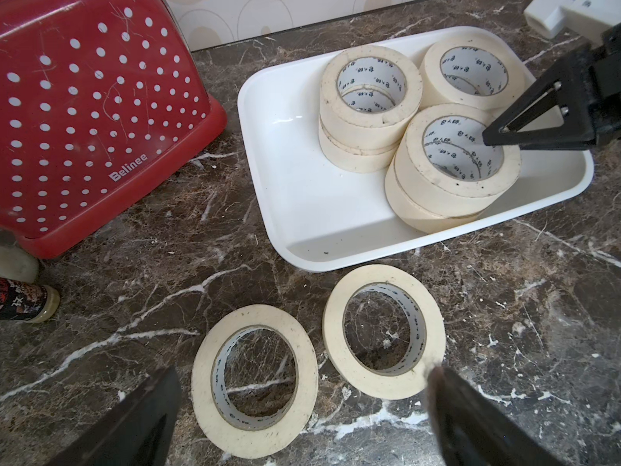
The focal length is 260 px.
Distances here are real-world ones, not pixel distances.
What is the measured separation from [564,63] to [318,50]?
33.2 cm

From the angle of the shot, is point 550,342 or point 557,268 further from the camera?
point 557,268

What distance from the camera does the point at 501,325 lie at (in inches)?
11.44

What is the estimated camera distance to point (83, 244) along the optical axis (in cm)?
31.3

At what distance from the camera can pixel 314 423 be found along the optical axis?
0.256 metres

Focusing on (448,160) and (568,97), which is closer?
(568,97)

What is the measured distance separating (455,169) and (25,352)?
1.746ft

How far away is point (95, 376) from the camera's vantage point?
265 mm

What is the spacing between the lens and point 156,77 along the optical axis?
25.4 centimetres

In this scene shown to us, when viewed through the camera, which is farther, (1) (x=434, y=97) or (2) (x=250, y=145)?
(1) (x=434, y=97)

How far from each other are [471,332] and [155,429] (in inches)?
12.10

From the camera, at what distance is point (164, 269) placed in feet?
0.998

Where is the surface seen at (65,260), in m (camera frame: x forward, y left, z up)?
(0.306, 0.296, -0.031)

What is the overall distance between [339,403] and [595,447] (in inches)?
9.63

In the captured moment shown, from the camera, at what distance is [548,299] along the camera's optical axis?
0.988ft

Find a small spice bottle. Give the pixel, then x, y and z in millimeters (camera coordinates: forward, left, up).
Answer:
(13,301), at (242, 286, -62)

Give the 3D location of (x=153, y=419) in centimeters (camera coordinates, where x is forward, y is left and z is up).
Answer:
(7.8, 4.8, -5.3)

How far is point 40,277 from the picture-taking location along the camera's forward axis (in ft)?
0.979
